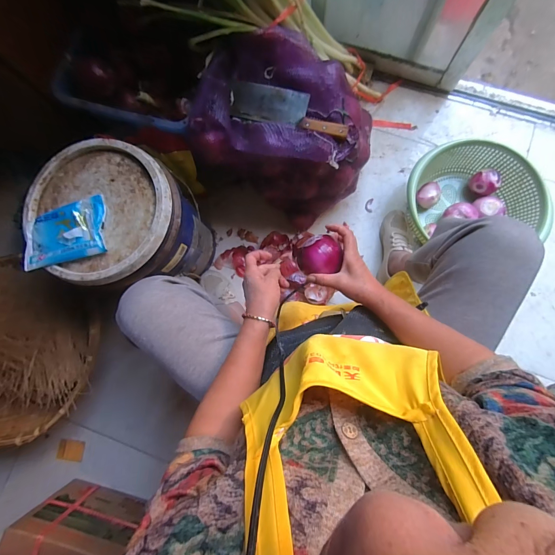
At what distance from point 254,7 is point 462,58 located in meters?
0.606

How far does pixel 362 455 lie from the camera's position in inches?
10.25

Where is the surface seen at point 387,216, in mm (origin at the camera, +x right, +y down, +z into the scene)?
(344, -194, 918)

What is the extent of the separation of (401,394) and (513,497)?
0.343ft

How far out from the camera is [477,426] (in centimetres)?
21.6

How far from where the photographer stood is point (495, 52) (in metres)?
1.131

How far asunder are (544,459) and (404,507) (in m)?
0.200

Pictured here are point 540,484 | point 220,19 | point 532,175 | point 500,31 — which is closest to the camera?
point 540,484

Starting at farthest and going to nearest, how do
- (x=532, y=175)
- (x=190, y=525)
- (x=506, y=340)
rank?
(x=506, y=340), (x=532, y=175), (x=190, y=525)

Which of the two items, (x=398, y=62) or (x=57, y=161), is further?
(x=398, y=62)

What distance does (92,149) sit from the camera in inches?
25.42

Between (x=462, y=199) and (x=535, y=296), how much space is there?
0.363 meters

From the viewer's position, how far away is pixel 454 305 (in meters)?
0.479

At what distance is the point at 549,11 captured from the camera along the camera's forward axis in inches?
42.94

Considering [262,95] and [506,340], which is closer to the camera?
[262,95]

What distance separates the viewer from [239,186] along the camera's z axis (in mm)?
999

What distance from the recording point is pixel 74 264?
62.8 cm

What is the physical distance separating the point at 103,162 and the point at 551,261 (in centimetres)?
123.9

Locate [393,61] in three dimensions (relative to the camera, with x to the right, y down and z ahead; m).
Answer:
(0.370, -0.690, 0.914)

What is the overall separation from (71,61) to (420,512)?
38.83 inches

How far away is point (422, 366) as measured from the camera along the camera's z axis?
0.976 feet

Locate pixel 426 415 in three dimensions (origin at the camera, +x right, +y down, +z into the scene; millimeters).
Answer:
(120, 111, 242)

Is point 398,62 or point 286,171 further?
point 398,62
